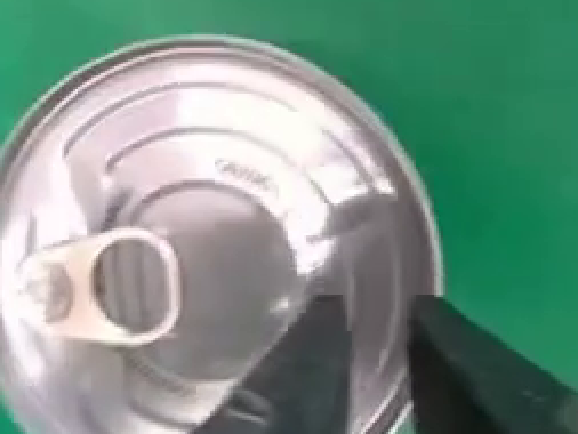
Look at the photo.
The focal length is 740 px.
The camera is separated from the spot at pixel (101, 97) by 135 millimetres.
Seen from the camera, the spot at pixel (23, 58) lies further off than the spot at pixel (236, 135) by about 38 millimetres.
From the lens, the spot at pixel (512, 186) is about 148 millimetres away.
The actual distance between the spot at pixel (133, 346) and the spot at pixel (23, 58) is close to 77 millimetres.
